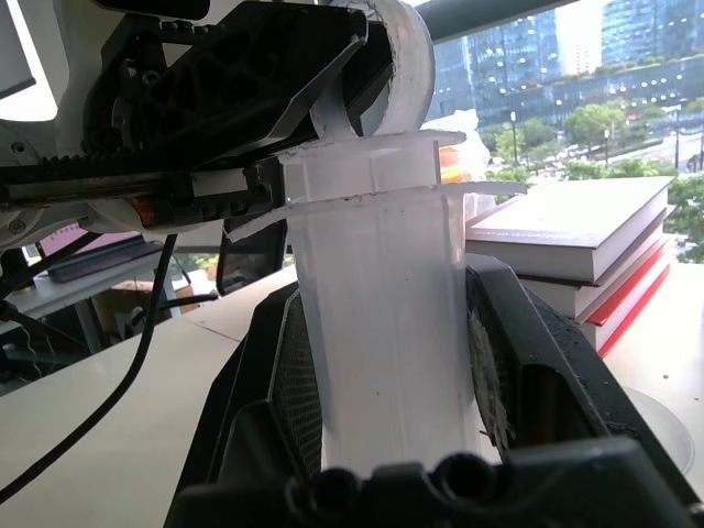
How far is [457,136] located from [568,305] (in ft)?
1.205

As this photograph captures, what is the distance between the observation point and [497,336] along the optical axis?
7.0cm

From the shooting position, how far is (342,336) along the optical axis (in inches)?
3.35

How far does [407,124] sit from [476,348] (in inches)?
1.73

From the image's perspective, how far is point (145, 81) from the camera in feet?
0.391

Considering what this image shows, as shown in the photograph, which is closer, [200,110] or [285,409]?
[285,409]

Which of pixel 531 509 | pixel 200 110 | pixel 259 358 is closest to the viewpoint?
pixel 531 509

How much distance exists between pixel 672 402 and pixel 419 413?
13.30 inches

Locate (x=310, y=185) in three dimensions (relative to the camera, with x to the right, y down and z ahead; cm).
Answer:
(-0.7, -1.4, 8.0)

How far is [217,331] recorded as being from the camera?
584 millimetres

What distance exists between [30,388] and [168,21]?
1.957ft

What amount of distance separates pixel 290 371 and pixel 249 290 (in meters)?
0.665

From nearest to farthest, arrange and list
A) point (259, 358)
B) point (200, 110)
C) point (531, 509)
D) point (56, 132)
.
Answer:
1. point (531, 509)
2. point (259, 358)
3. point (200, 110)
4. point (56, 132)

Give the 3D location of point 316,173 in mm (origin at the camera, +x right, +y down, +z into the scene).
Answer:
(-5, -16, 79)

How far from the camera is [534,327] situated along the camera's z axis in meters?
0.067

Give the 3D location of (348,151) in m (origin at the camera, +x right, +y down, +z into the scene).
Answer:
(0.000, -0.020, 0.077)

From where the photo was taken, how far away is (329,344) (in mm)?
86

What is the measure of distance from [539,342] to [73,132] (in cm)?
15.5

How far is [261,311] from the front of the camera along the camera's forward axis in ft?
0.283

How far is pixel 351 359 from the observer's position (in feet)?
0.283

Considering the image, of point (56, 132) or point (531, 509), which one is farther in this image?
point (56, 132)

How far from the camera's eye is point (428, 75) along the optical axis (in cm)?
7.8

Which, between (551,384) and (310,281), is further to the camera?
(310,281)
